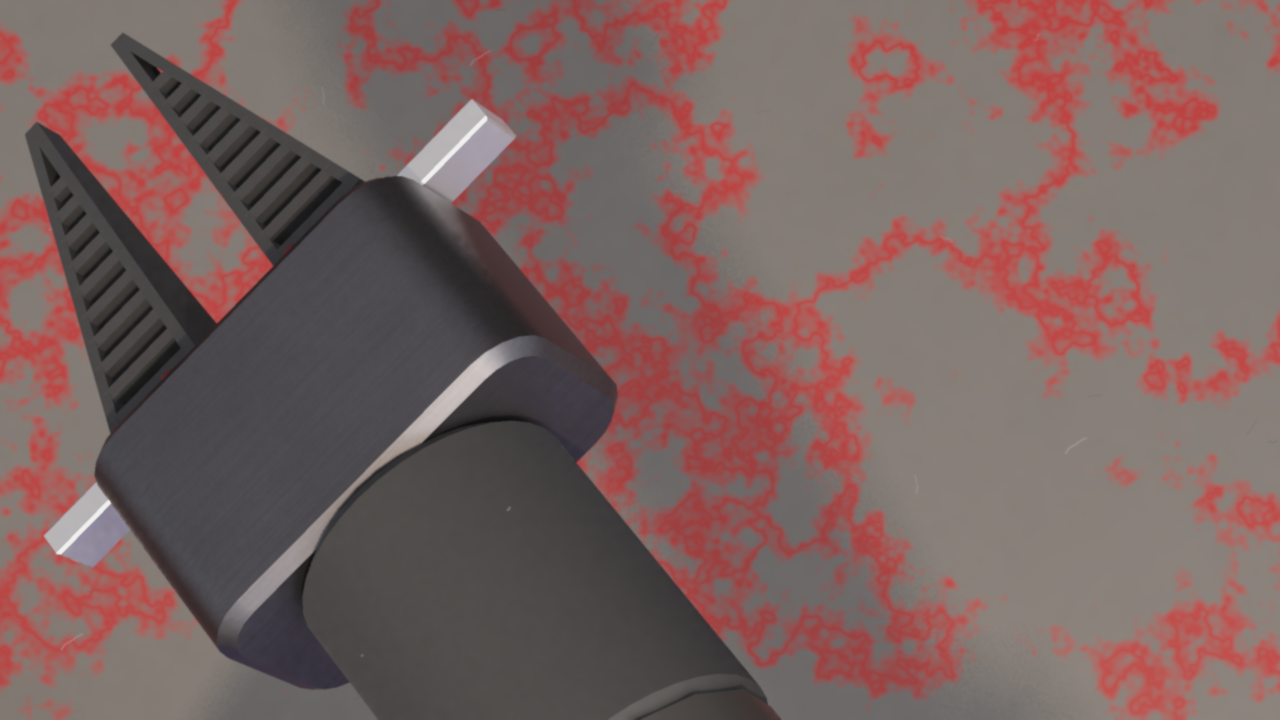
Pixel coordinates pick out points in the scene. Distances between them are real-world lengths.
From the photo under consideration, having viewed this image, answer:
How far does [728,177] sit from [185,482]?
4.092ft

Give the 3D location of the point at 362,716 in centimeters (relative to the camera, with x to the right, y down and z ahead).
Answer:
(-12.6, 16.2, 202.3)

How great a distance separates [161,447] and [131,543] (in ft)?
3.97

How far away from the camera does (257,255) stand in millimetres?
2065

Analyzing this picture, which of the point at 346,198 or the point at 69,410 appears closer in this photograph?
the point at 346,198

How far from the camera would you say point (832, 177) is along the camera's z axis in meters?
2.07

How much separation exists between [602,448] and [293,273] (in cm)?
121.2

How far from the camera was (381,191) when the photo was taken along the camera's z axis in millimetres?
837

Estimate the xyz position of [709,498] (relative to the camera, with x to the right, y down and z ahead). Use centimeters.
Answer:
(3.2, 6.4, 204.2)

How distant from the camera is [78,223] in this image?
886 millimetres

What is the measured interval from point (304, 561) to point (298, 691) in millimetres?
1213

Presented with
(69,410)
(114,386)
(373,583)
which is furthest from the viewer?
(69,410)

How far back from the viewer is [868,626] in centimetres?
203.0

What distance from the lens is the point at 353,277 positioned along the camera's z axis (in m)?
0.83

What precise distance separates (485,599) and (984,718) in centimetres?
124.6

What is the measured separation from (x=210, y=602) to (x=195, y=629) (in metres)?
1.21

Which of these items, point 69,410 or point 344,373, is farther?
point 69,410

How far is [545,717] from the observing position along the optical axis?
781 millimetres

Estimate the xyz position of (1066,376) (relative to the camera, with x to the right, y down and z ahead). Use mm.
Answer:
(197, 8, 2052)

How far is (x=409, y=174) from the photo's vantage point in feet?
2.80

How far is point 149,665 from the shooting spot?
2028 mm

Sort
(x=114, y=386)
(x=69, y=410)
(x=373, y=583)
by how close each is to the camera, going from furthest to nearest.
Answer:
(x=69, y=410)
(x=114, y=386)
(x=373, y=583)
